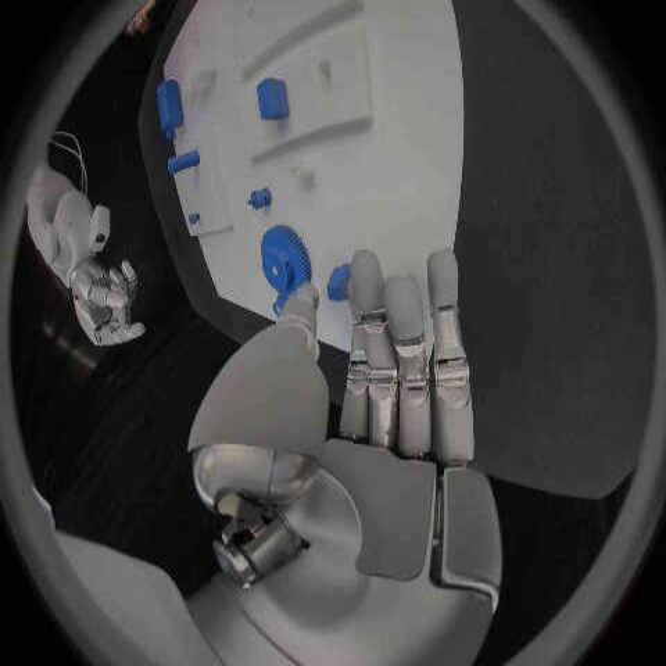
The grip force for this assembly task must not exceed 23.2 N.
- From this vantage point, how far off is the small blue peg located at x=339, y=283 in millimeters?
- About 145 mm.
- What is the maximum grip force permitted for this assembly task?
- The maximum permitted grip force is 23.2 N.
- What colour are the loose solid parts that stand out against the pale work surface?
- The loose parts that stand out are blue.
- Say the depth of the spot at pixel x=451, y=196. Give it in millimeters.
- About 90 mm.
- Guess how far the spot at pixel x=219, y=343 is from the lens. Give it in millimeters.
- About 923 mm.
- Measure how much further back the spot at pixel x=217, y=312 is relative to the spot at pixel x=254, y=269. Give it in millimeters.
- About 196 mm.
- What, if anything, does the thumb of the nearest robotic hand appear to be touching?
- The thumb appears to be touching the lower edge of the large blue gear.
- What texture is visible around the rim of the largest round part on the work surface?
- The rim is lined with fine, evenly spaced teeth.
